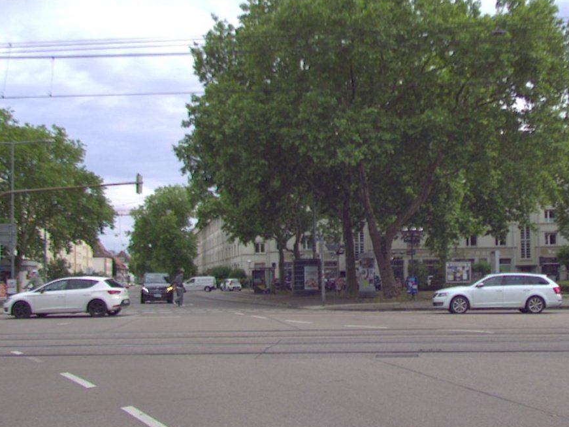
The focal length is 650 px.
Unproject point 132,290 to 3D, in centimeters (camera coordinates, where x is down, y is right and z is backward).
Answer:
(267, -530, -2369)

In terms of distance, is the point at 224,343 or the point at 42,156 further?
the point at 42,156

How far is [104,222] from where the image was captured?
71265 millimetres

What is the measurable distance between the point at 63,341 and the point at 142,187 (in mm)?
15867

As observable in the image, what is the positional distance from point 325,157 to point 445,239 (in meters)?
16.5

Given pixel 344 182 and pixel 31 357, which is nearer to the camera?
pixel 31 357

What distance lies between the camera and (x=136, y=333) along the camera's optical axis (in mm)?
16975

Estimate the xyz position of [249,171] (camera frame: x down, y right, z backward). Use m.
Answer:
(-1.93, -1.58, -31.97)

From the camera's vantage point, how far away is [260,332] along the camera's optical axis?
1634cm

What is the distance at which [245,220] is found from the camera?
6909 cm

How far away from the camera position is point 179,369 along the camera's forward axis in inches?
388

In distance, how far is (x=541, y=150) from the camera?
29946mm

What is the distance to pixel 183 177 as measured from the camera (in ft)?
154

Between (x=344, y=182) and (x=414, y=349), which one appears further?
(x=344, y=182)

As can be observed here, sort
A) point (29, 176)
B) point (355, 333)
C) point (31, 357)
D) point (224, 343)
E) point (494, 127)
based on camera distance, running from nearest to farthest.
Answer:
1. point (31, 357)
2. point (224, 343)
3. point (355, 333)
4. point (494, 127)
5. point (29, 176)

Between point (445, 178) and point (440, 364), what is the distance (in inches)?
1130

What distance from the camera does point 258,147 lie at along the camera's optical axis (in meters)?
32.1

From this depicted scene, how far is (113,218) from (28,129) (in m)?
15.7

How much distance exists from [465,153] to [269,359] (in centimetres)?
2859

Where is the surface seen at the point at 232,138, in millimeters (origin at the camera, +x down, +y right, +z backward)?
(-3301, -2286, -30788)

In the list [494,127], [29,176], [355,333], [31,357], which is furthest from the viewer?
[29,176]

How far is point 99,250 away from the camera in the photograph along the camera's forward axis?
227 feet

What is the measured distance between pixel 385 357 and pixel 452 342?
7.91ft
